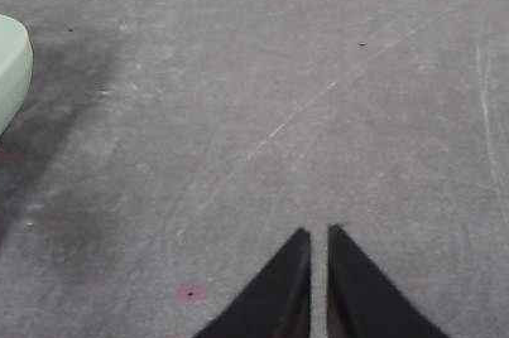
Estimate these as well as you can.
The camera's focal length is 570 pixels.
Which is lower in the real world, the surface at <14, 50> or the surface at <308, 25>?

The surface at <308, 25>

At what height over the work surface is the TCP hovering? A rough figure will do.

Approximately 0.11m

